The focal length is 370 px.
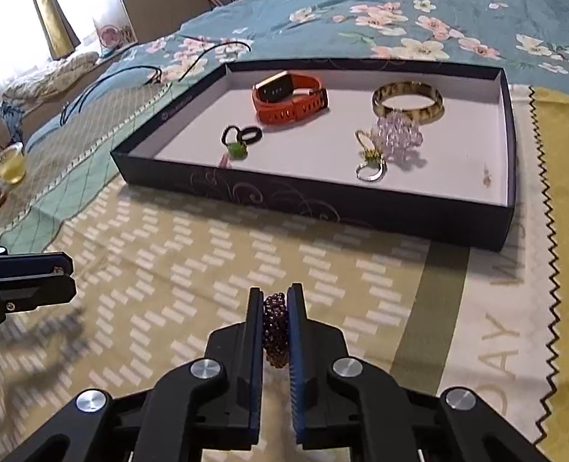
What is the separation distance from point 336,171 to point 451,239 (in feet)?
0.321

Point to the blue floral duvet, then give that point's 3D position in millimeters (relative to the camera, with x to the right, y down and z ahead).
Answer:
[420, 17], at (316, -483, 695)

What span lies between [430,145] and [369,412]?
0.225m

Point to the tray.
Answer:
(318,213)

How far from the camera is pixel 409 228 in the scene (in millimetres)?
193

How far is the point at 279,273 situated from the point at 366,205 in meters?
0.060

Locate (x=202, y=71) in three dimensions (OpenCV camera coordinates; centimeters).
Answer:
(-19.9, -38.7, 82.0)

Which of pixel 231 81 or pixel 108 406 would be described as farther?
pixel 231 81

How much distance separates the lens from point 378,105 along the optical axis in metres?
0.286

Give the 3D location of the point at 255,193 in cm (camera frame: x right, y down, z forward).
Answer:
(-1.8, -2.4, 23.2)

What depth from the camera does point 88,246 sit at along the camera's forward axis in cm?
25.2

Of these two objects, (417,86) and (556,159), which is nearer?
(556,159)

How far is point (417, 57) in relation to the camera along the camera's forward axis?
524 millimetres

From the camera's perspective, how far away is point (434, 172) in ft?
0.750

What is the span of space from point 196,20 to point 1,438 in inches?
57.18

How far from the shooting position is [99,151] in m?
0.371

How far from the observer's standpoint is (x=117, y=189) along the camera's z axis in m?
0.303

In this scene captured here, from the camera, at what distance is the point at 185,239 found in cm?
23.5

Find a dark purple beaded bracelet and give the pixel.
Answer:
(276, 330)

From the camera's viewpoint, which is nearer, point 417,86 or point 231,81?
point 417,86
